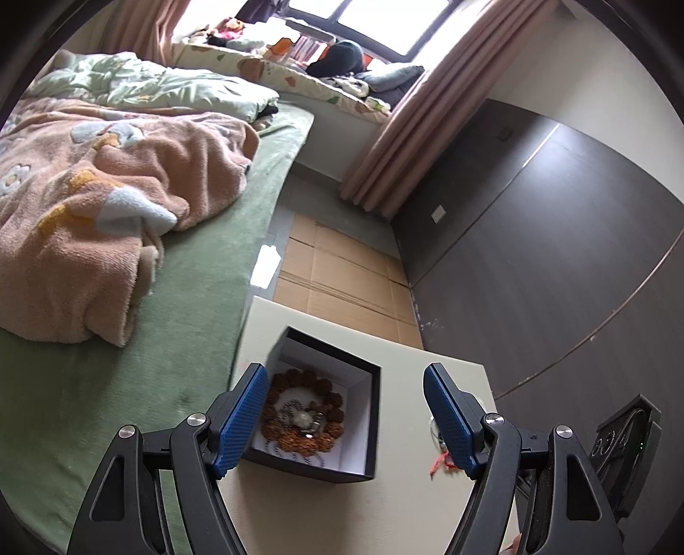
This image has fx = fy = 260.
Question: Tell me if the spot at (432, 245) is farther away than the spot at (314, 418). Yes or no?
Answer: yes

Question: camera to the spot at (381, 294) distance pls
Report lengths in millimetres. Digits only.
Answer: 1227

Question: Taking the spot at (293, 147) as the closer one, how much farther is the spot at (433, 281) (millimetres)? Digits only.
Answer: 493

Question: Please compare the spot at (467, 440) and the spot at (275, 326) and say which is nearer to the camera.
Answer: spot at (467, 440)

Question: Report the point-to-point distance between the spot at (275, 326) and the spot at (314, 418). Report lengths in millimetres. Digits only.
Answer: 114

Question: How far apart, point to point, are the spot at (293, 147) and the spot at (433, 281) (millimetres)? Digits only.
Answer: 867

